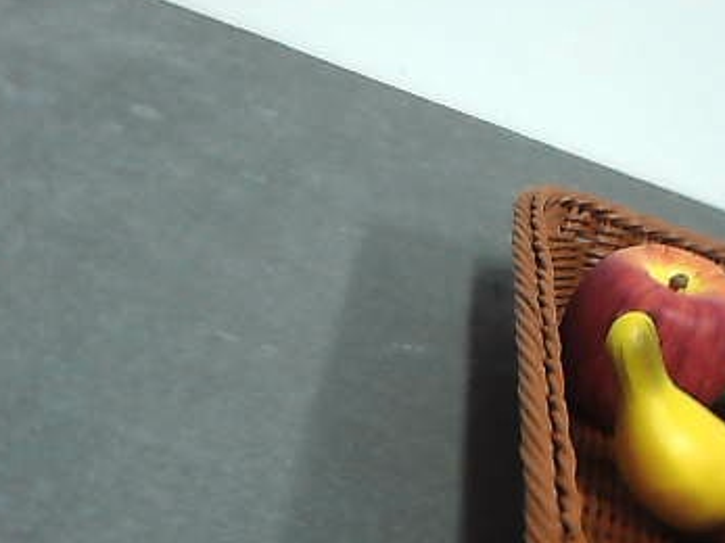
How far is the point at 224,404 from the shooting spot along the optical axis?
331 millimetres

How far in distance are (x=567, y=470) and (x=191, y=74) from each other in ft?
1.412

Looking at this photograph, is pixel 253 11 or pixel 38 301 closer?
pixel 38 301

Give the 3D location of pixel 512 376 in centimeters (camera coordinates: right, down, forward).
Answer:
(6.6, 4.6, 41.1)

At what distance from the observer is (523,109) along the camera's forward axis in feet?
2.382

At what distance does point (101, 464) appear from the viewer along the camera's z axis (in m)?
0.287

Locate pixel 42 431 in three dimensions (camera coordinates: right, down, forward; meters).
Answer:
(-0.098, 0.049, 0.291)

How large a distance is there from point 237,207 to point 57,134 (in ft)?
0.303

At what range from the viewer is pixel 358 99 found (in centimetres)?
68.0

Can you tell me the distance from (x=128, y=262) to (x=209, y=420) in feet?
0.324

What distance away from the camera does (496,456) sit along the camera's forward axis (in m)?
0.355

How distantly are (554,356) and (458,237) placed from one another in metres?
0.221

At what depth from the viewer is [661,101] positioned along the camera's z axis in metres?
0.712

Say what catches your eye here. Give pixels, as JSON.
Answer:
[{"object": "apple", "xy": [665, 322]}]

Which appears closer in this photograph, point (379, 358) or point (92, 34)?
point (379, 358)

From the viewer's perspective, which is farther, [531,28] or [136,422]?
[531,28]

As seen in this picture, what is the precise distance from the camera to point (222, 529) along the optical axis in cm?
27.9

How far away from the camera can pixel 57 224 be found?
398 millimetres
